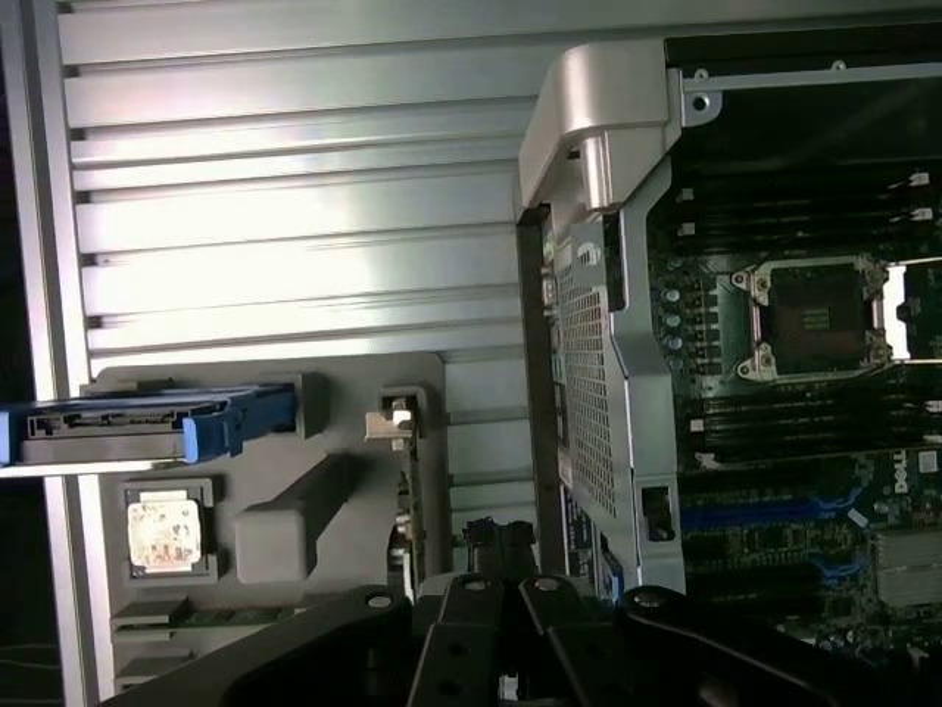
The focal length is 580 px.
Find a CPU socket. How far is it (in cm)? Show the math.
Position in the image: (816, 308)
Endpoints: (751, 322), (884, 315)
Size in the image = √((884 − 751)² + (322 − 315)²) = 133 px
True size ≈ 8.2 cm
Distance from the camera = focal length × true size ÷ size in the image = 580 × 8.2 ÷ 133 = 35.8 cm
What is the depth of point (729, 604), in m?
0.358
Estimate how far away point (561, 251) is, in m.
0.302
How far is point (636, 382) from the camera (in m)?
0.204
